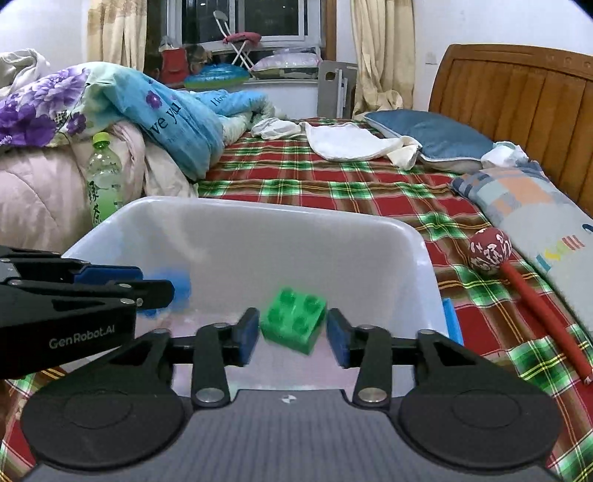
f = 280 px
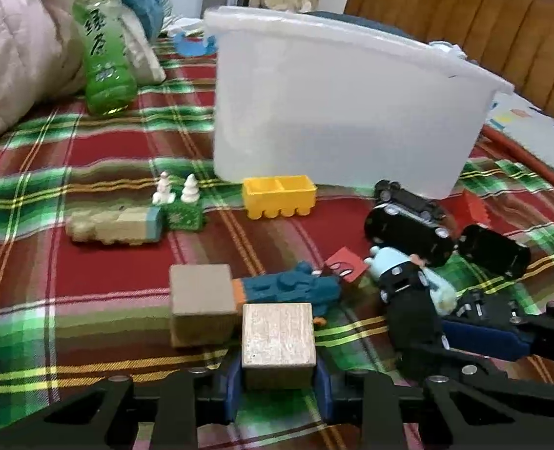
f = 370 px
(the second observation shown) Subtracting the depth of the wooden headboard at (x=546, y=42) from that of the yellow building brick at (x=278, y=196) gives -51 cm.
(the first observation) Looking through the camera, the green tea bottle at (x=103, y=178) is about 33 cm away.
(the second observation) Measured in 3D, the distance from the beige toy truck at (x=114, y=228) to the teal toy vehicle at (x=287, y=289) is 11 cm.
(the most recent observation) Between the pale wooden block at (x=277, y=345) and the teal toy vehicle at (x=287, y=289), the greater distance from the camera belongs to the teal toy vehicle.
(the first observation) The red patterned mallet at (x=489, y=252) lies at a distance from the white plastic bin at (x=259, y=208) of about 33 cm.
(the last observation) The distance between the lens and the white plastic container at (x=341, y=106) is 27 cm.
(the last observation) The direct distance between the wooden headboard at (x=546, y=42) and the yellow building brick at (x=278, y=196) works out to 110 cm.
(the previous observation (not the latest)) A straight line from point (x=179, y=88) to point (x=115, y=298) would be 220 cm long.
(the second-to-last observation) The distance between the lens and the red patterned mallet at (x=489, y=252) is 33 cm.
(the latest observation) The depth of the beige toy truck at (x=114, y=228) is 20 cm.
